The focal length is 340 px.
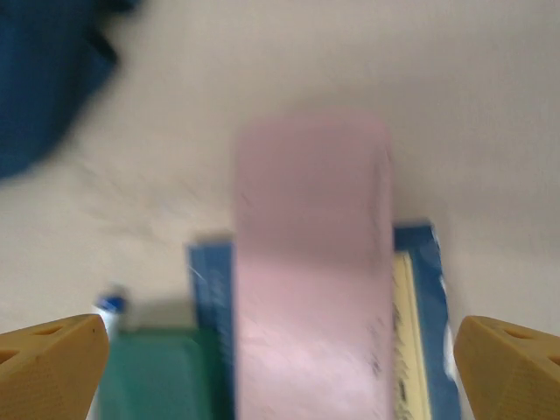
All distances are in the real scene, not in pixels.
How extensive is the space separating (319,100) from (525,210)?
0.113 m

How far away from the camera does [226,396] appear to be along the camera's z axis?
18.2cm

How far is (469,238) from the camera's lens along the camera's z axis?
16.4 cm

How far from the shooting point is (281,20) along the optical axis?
18.6 cm

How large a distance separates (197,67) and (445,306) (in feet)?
0.600

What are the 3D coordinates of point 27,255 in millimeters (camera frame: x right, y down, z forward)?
(-167, 31, 222)

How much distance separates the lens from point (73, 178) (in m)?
0.216

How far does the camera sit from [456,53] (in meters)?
0.165

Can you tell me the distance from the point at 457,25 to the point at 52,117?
0.725 ft

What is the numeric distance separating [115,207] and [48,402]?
0.152 metres

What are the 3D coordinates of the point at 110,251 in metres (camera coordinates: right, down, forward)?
(-0.105, 0.026, 0.209)

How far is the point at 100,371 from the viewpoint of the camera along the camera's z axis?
0.301ft

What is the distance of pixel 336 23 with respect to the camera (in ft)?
0.587

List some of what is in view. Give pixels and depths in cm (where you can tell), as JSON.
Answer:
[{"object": "dark blue book", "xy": [424, 324], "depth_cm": 15.9}, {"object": "pink pencil case", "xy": [311, 262]}, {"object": "green book", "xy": [158, 376], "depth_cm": 17.8}]

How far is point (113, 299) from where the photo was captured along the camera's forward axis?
205 millimetres
